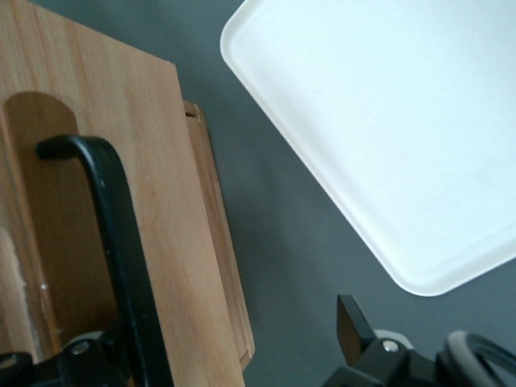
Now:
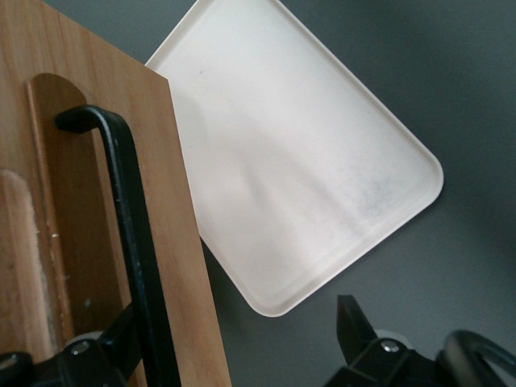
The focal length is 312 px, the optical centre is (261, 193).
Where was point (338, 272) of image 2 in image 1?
out of view
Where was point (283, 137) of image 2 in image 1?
[453, 78]
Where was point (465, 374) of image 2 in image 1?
on the gripper
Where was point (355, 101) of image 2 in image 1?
out of view
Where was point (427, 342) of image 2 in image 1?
out of view
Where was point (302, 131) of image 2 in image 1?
[484, 70]
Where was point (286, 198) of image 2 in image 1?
[451, 157]
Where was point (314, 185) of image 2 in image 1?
[493, 140]
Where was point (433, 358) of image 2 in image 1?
on the gripper
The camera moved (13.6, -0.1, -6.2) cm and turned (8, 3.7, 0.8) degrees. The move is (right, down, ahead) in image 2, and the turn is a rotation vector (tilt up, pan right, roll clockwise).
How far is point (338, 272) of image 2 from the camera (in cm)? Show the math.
Same point in image 1: out of view, so can't triangulate
Estimated depth: about 34.9 cm
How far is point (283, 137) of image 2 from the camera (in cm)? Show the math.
Same point in image 1: (453, 78)
Lens distortion: small
Corrected for the turn = (453, 78) rotated by (-8, -3.7, -0.8) degrees = (418, 126)
Disparity in x = 418 - 283 = 135 px
Pixels from centre = 418 - 261 = 157 px
Depth = (focal length * move right - pixels from centre * move ahead) / disparity = (312 * 13.6 - 157 * (-6.2)) / 135 = (4243.2 - (-973.4)) / 135 = 5216.6 / 135 = 38.6 cm
